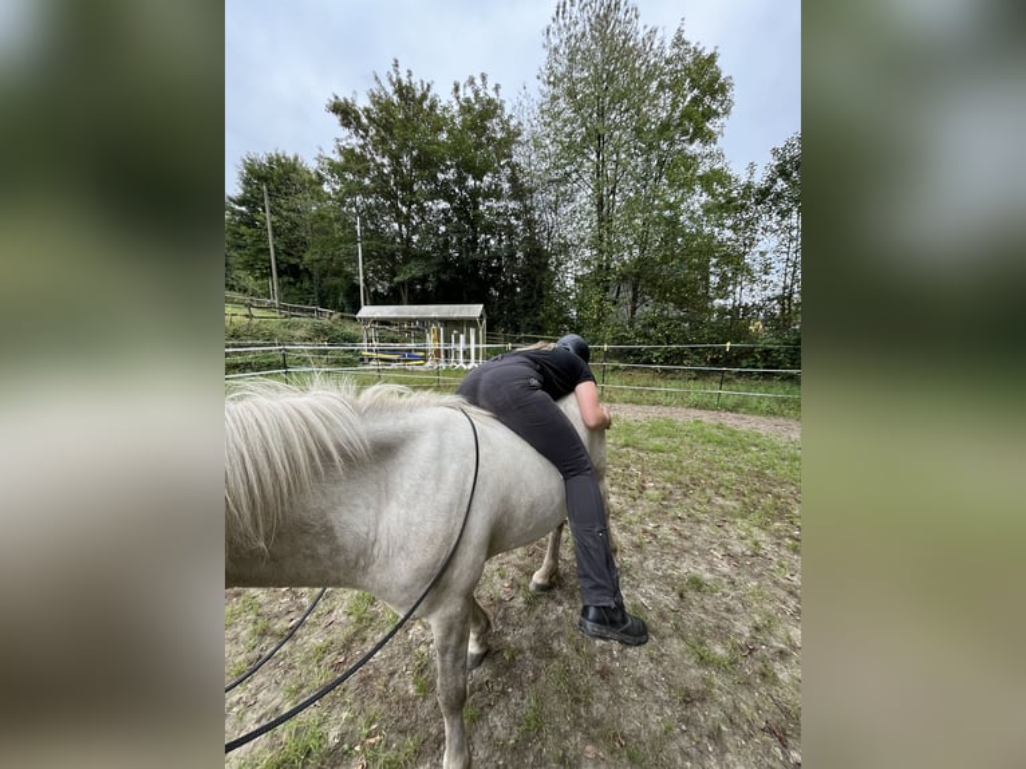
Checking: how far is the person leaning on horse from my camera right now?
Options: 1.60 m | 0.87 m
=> 1.60 m
